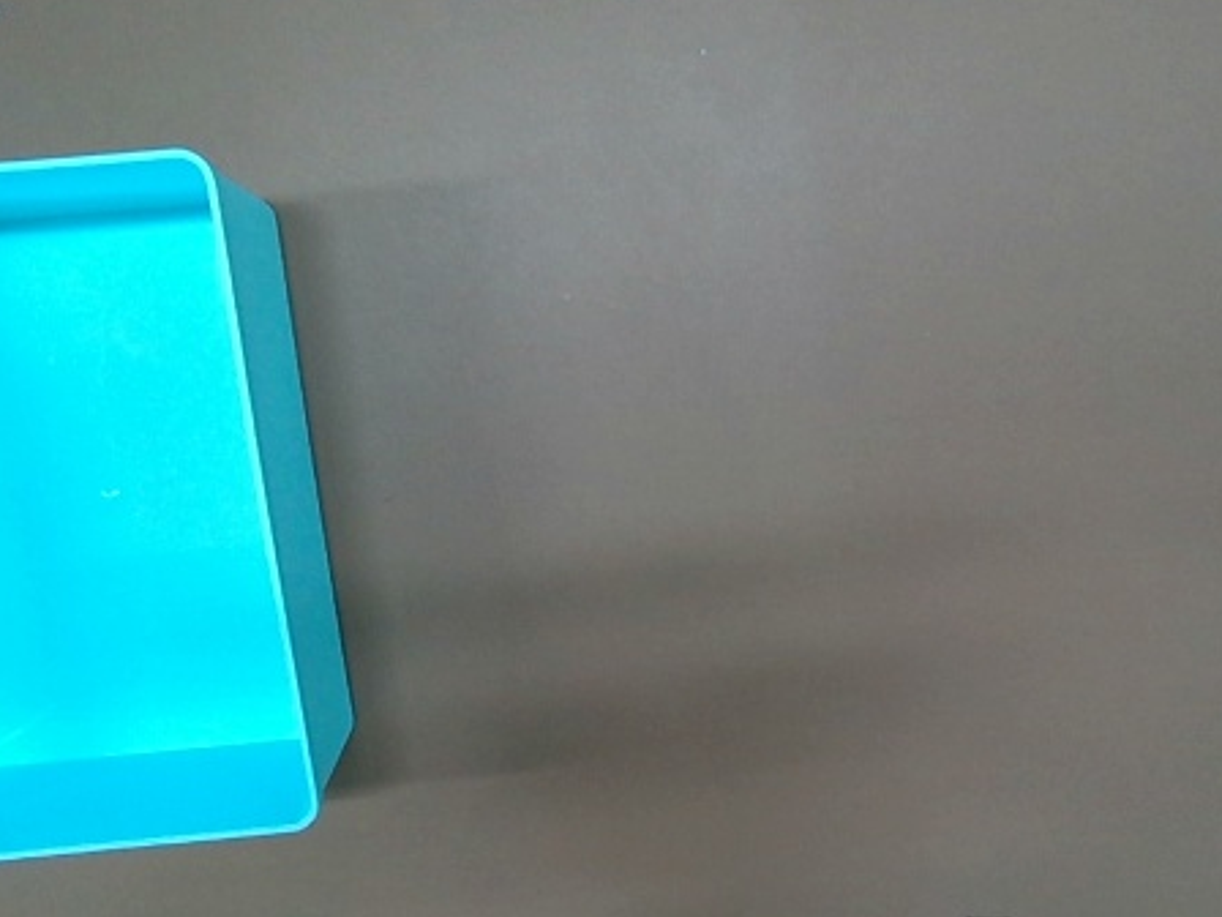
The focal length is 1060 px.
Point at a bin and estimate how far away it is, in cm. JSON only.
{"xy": [293, 579], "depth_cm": 51.7}
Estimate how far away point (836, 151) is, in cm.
56.5
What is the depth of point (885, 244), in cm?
57.7
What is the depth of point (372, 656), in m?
0.607
